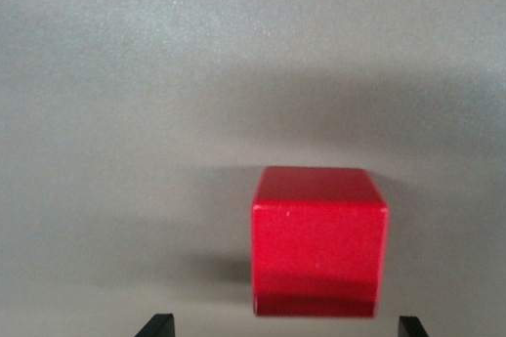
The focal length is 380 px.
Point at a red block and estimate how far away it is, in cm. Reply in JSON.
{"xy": [319, 219], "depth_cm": 13.5}
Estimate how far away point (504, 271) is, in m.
0.199
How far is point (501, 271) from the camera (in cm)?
19.9
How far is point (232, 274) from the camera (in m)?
0.198
